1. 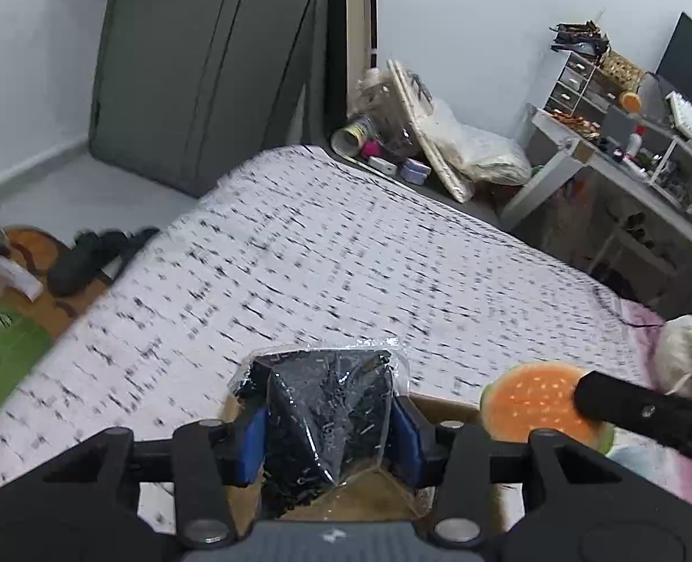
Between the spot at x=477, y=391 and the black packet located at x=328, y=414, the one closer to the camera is the black packet located at x=328, y=414.
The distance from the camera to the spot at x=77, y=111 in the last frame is one hundred nineteen centimetres.
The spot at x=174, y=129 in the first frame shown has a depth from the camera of one hundred twenty-six centimetres.
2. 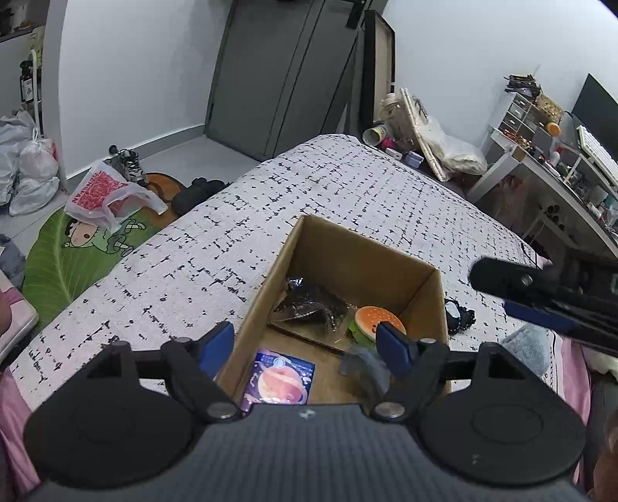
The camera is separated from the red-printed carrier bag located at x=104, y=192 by seventy-nine centimetres.
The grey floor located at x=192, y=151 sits one hundred thirty-five centimetres from the camera.
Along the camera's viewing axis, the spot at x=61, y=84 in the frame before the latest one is one hundred five centimetres out.
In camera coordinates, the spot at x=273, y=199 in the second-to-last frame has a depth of fifty-three centimetres.
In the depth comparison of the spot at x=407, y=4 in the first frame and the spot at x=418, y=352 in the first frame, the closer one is the spot at x=418, y=352 in the first frame.
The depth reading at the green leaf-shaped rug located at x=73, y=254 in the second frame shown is seventy centimetres.
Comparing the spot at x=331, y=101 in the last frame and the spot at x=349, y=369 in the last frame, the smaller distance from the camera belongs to the spot at x=349, y=369 in the last frame.
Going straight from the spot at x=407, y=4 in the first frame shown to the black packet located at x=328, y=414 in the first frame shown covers one hundred fourteen centimetres.
